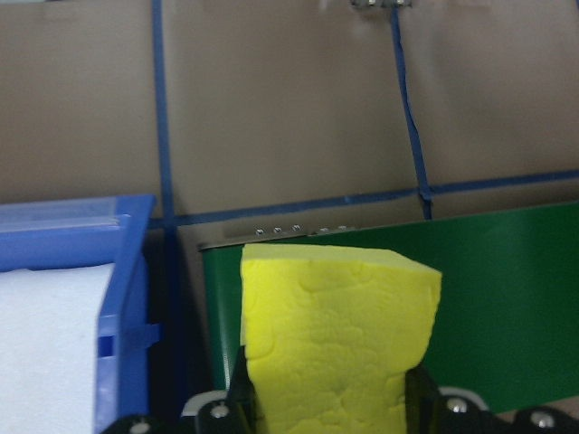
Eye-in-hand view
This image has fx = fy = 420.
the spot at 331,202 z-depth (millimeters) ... 394
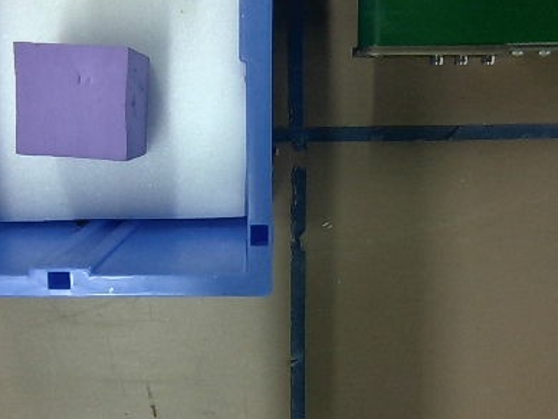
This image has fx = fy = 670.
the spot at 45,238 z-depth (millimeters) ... 385
